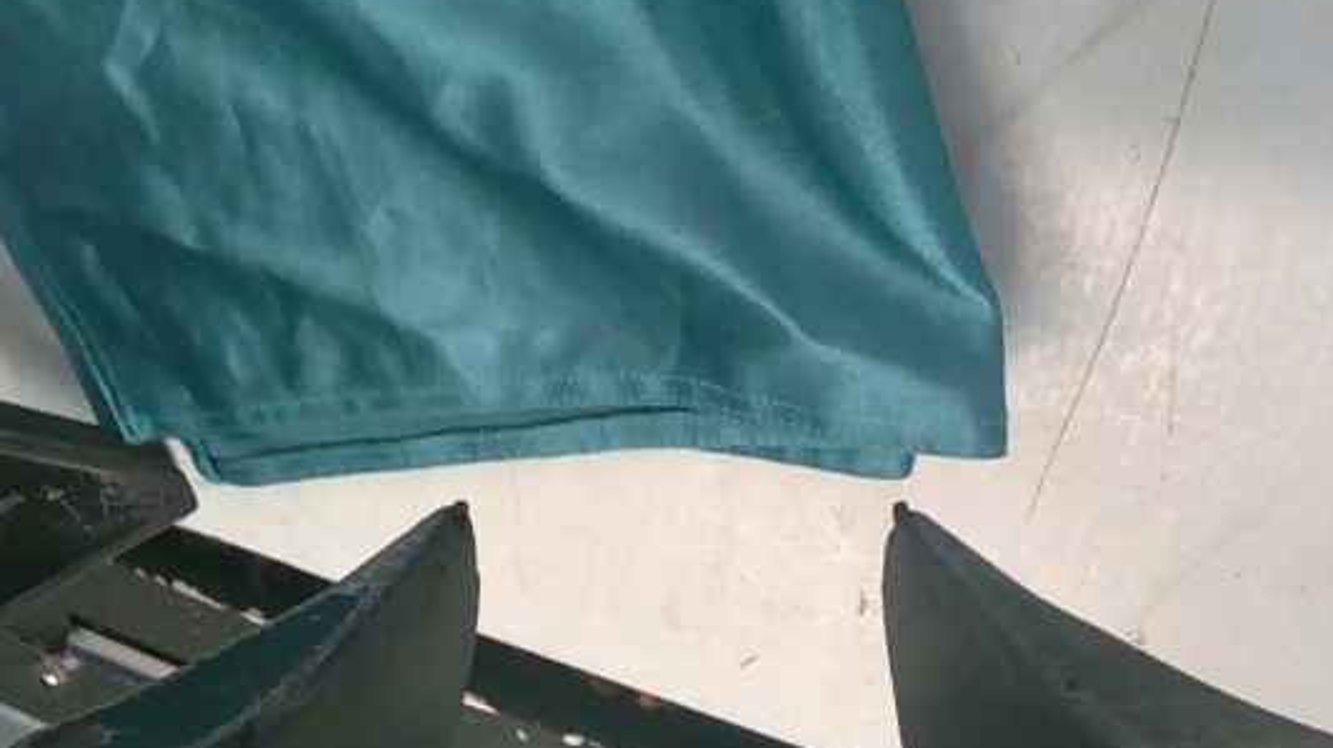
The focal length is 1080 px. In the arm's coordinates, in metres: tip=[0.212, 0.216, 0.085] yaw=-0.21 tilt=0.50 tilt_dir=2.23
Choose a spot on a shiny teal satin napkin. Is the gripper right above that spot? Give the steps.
Shiny teal satin napkin: at (426, 93)
Spot straight below the gripper: (804, 334)
Offset right in the picture: about -0.082 m
Offset up in the picture: about 0.032 m
Picture right, in the arm's axes = (cos(yaw), sin(yaw)) = (cos(-0.21), sin(-0.21)) = (0.978, -0.208)
Picture up, in the arm's axes = (-sin(yaw), cos(yaw)) = (0.208, 0.978)
Move = offset right * picture right + offset up * picture up = -0.082 * (0.978, -0.208) + 0.032 * (0.208, 0.978) = (-0.074, 0.048) m
Target = tip + move = (0.212, 0.216) + (-0.074, 0.048) = (0.138, 0.264) m
Distance to move = sqrt((-0.074)^2 + 0.048^2) = 0.088 m
Lined up (within 0.02 m)? 0.088 >= 0.02, so no
